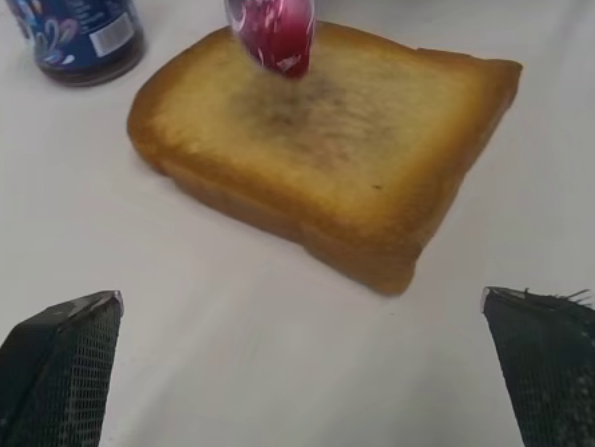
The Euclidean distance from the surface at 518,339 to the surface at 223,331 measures 103 mm.
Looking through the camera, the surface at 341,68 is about 226 mm away.
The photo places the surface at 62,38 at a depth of 247 mm.
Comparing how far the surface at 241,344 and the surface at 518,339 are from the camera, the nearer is the surface at 518,339.
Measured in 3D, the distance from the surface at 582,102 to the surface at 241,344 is 173 mm.
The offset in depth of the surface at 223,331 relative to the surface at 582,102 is -58 mm.
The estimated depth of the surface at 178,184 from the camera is 218 mm.
